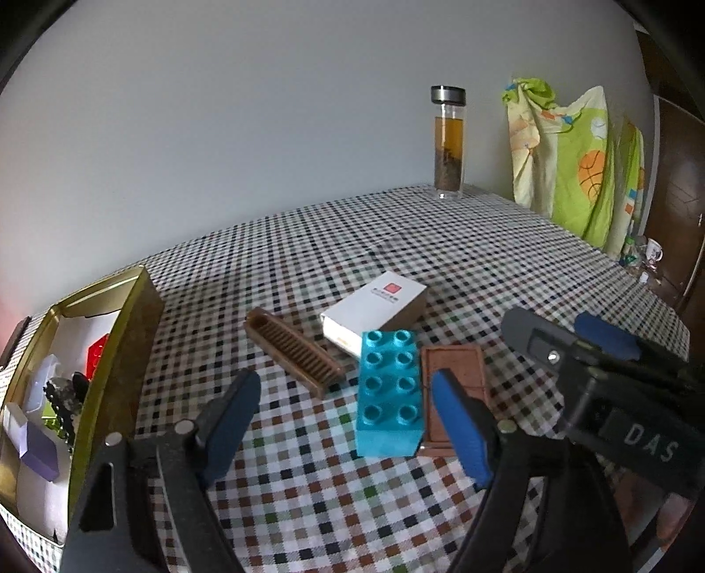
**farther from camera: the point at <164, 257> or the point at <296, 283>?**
the point at <164, 257>

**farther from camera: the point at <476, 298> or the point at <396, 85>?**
the point at <396, 85>

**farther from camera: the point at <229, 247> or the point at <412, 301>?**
the point at <229, 247>

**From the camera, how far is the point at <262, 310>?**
8.1 inches

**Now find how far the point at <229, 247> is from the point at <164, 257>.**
5.0 inches

